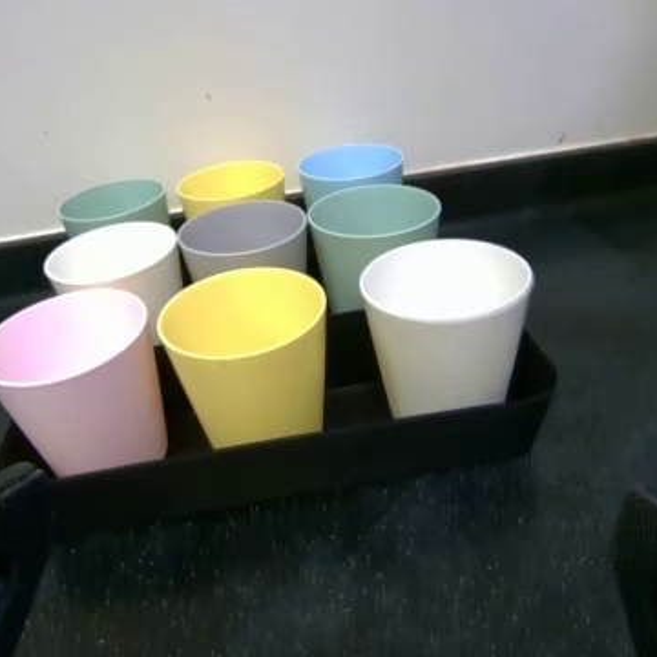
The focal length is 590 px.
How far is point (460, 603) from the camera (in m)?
0.23
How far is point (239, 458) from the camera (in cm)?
26.2
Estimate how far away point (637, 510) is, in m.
0.09
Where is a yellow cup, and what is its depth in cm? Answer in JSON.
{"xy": [243, 322], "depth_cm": 29.4}
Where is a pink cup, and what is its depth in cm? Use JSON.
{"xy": [64, 356], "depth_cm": 28.4}
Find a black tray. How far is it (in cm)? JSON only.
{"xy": [369, 448], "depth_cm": 26.8}
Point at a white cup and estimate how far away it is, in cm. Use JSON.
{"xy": [446, 285], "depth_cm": 28.7}
